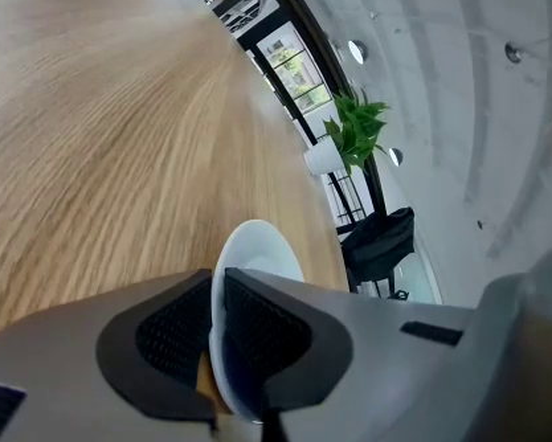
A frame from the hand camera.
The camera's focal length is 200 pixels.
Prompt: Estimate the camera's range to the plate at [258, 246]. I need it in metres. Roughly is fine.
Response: 0.16

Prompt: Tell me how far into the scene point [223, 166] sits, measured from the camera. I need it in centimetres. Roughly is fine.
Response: 16

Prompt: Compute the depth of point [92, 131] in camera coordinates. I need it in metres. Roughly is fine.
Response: 0.06

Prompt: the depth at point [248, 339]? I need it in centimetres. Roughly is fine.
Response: 10

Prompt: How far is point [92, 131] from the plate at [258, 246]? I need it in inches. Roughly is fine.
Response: 5

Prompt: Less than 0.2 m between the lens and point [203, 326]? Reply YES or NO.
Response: YES

